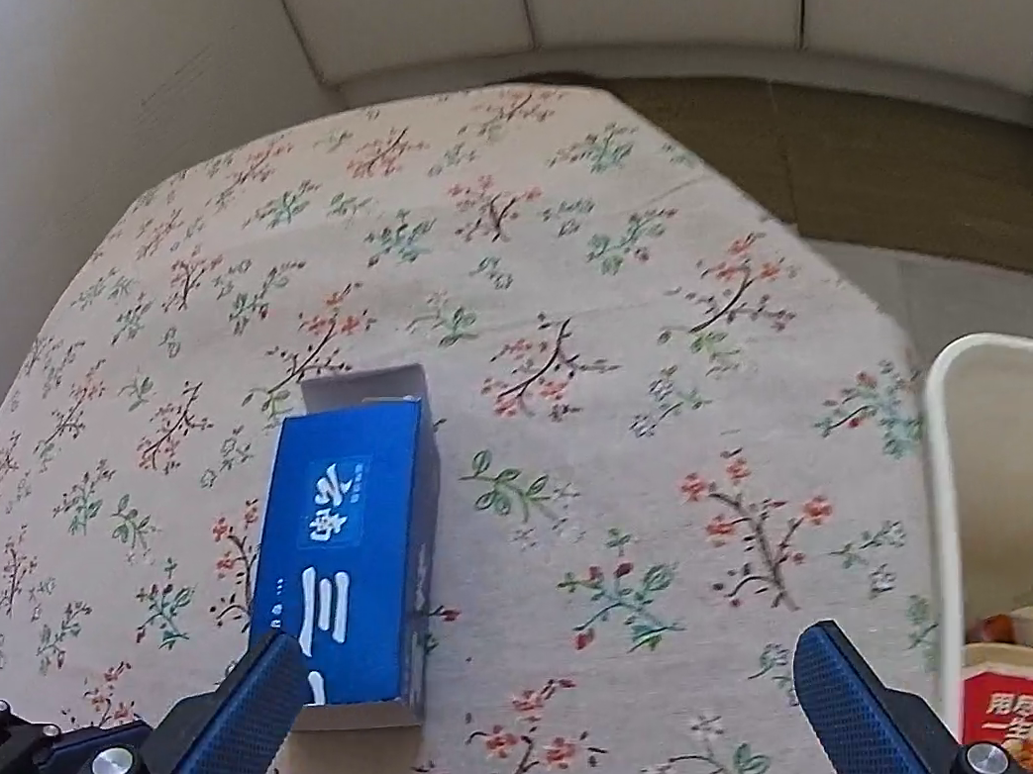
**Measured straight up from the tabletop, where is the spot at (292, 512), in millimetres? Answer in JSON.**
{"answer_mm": 41}

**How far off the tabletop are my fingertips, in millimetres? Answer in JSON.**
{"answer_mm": 71}

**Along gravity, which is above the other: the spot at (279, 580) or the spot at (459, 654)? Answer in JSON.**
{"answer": "spot at (279, 580)"}

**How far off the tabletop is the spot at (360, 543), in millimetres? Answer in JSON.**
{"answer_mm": 41}

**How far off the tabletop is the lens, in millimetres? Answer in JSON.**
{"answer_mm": 200}

